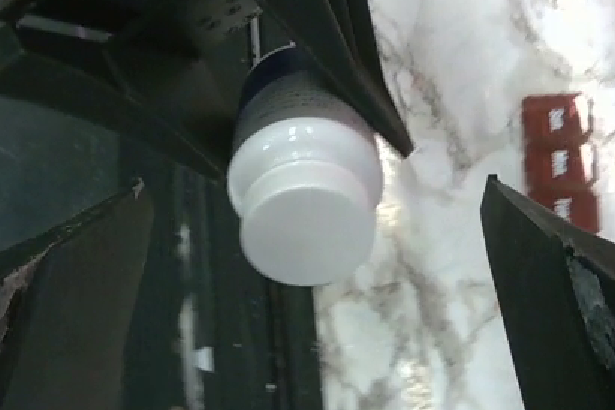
Q: How far across, left or right, is the white pill bottle at [307, 181] from the jaws in centimeters? Tell me briefly.
A: Roughly 0.3 cm left.
Q: how far is the hand from the white cap at [307, 211] at the finger tips
In centimeters, please. Tell me briefly.
A: The fingertips are 1.7 cm from the white cap at [307, 211].
